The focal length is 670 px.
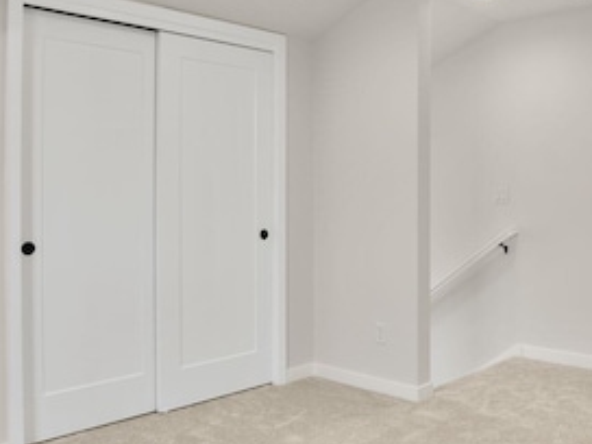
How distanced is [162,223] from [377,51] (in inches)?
59.3

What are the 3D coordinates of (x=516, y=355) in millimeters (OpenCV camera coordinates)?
(1525, 916, 4491)

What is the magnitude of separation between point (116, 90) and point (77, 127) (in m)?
0.28

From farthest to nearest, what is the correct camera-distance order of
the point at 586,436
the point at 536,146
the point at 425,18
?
the point at 536,146 > the point at 425,18 > the point at 586,436

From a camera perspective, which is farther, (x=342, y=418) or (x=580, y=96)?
(x=580, y=96)

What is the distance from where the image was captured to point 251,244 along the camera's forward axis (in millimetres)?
4029

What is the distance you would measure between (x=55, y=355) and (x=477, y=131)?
3.07 metres

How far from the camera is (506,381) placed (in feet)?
12.8

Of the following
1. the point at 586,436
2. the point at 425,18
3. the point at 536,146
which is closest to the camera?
the point at 586,436

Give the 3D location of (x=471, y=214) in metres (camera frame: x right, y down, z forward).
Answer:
(1.30, -0.06, 4.84)

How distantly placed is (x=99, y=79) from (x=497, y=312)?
301 cm

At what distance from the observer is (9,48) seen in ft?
10.1

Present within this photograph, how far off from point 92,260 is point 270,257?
41.5 inches

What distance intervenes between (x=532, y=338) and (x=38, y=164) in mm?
3188

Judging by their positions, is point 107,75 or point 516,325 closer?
point 107,75

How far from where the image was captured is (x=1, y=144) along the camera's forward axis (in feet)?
10.1

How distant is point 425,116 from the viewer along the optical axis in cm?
360

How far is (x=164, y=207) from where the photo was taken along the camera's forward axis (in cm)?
366

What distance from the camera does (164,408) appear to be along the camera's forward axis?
12.1 ft

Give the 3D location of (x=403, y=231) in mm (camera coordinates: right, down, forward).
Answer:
(603, 51, 3646)

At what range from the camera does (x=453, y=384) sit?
12.8 ft

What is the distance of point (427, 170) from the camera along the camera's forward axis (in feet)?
11.8

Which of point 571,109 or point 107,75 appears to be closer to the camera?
point 107,75
